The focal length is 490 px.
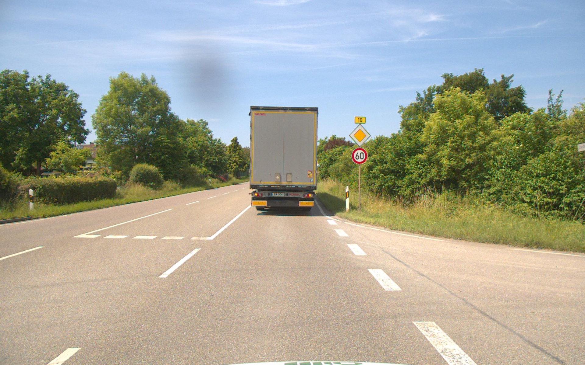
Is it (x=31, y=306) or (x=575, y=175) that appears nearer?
(x=31, y=306)

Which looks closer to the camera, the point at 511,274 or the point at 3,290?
the point at 3,290

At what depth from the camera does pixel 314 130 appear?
17795 millimetres

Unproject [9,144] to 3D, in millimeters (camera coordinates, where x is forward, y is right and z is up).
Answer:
(64562, -37779, 4337)

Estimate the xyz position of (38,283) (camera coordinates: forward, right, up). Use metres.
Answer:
(6.88, -3.62, -1.40)

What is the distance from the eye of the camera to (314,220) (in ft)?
54.4

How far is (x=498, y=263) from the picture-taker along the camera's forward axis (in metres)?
8.58

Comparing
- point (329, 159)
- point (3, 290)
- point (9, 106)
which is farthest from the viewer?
point (9, 106)

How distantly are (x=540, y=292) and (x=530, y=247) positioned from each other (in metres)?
4.31

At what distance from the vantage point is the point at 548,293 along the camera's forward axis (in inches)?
257

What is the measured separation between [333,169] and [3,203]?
32.2 meters

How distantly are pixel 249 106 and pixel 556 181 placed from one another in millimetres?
10871

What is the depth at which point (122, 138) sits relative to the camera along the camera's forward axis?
153 feet

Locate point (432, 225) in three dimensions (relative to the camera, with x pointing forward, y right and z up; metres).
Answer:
(13.04, 3.59, -1.15)

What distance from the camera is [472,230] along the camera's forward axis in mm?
12000

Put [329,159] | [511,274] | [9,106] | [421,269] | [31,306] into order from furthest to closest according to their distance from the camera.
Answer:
[9,106] → [329,159] → [421,269] → [511,274] → [31,306]

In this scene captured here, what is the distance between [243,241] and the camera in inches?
447

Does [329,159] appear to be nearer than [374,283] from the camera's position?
No

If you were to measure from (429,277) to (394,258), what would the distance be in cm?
175

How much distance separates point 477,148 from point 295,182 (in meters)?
8.60

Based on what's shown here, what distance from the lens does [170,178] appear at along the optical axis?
157ft

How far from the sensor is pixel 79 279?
7.29 m

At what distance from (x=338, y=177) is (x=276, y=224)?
33.8m
